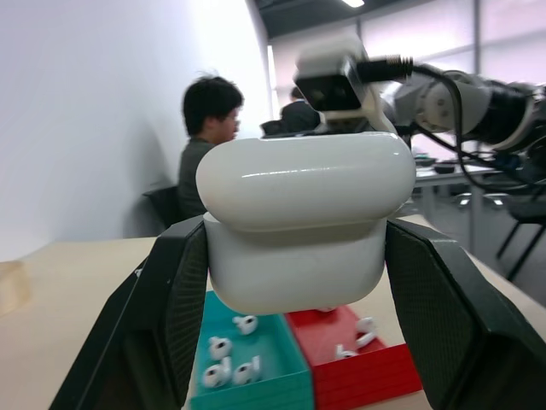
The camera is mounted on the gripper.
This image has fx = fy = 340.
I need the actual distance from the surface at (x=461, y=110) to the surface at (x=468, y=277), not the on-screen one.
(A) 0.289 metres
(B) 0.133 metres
(A)
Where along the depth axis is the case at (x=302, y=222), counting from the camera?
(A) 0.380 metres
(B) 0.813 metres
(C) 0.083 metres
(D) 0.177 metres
(C)
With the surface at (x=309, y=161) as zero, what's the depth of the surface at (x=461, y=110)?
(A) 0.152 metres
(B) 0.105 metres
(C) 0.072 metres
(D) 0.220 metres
(D)
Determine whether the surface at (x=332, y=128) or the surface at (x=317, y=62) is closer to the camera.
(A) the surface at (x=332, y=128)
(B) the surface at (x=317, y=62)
(B)
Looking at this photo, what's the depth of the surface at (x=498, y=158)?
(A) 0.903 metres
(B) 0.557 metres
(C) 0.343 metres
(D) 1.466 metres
(C)
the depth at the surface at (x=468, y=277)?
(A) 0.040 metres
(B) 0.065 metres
(B)
